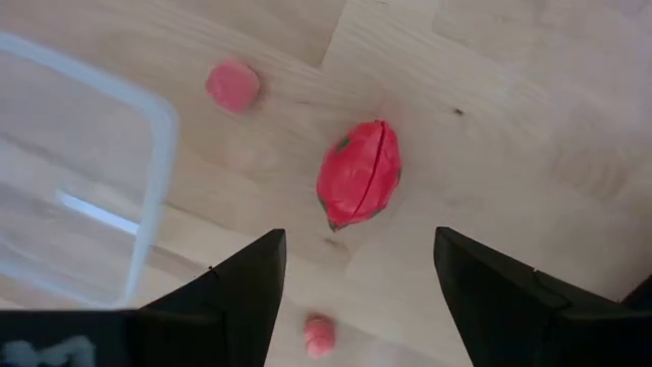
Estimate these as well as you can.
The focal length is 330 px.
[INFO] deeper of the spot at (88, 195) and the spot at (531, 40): spot at (88, 195)
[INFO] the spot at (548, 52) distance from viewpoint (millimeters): 190
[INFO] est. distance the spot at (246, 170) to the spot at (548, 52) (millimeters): 206
